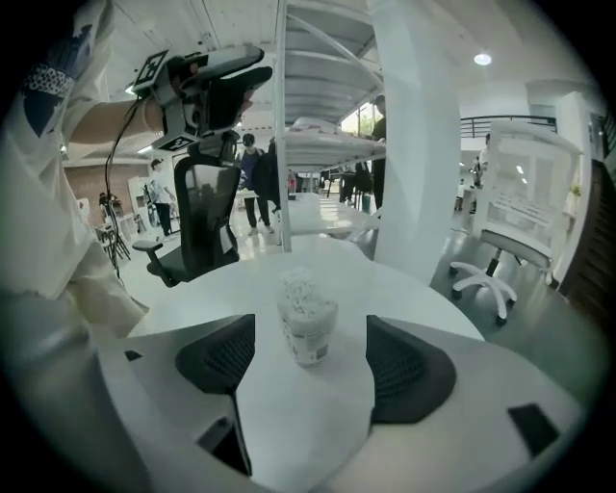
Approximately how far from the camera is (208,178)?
1.852 feet

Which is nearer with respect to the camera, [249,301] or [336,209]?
[249,301]

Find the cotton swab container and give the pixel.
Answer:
(309,315)

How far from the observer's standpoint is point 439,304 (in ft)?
0.576

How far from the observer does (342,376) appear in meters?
0.118

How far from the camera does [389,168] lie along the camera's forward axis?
1.708ft

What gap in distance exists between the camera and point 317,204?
1312 millimetres

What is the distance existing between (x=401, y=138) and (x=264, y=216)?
238.7 cm

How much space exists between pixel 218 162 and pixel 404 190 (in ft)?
2.699

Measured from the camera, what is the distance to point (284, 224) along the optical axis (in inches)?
23.52

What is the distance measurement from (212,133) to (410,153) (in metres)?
0.578

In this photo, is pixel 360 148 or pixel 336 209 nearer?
pixel 360 148

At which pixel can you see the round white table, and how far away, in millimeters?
(409, 298), 202 millimeters

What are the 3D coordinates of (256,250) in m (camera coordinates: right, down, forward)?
(-0.738, 0.071, 1.985)

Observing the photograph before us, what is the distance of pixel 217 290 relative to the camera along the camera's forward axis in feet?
0.748

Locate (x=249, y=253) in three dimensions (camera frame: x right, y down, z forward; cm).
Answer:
(-81.0, 10.9, 191.5)

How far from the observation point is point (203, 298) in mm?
207

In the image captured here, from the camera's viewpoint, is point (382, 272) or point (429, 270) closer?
point (382, 272)

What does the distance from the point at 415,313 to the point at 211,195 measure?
0.861 metres
